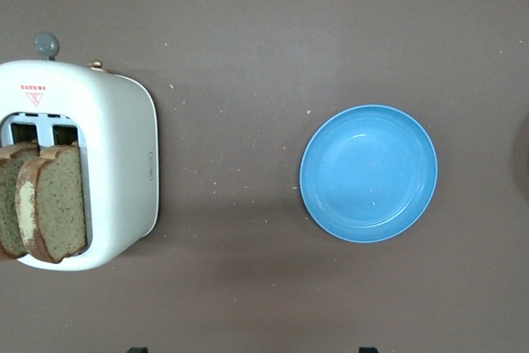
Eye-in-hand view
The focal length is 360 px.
(1) If this photo were cropped to just its left half, would most of the blue plate near (369, 165) survive the crop?
Options: no | yes
Solution: no
(2) Is the right half of the image free of the white toaster?
Options: no | yes
Solution: yes
